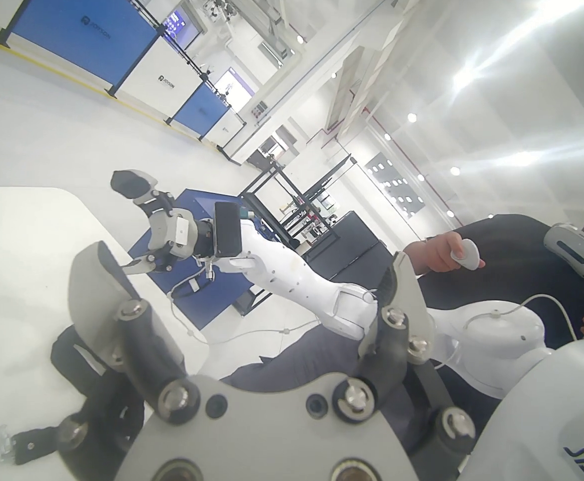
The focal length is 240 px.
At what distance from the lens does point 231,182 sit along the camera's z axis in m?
5.19

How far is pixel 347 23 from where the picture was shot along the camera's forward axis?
4991 millimetres

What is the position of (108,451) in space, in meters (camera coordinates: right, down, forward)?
(-0.049, 0.057, 0.056)

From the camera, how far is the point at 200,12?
4.73 m

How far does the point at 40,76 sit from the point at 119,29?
1100 millimetres

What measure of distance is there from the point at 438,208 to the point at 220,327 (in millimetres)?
7441

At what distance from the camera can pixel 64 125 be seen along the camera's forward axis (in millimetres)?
1800

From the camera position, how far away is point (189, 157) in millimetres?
4024

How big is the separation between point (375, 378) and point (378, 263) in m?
4.98

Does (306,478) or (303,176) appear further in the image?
(303,176)

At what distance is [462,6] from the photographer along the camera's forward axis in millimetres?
3816

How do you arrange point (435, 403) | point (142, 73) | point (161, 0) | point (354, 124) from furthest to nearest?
point (354, 124)
point (161, 0)
point (142, 73)
point (435, 403)

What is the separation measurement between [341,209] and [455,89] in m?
3.54

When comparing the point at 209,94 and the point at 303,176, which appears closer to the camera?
the point at 209,94

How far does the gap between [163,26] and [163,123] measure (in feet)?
5.23

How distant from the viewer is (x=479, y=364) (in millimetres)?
353

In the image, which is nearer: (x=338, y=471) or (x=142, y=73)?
(x=338, y=471)

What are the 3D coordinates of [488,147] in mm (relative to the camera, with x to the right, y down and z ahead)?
(4292, -2021, 5290)

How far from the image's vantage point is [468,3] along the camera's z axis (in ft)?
12.20

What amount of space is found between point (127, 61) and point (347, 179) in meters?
5.41

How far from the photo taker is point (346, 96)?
723.1 centimetres

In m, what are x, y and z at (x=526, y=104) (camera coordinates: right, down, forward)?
(4.143, -2.392, 4.125)

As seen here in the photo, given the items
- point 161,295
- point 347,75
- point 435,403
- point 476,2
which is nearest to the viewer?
point 435,403
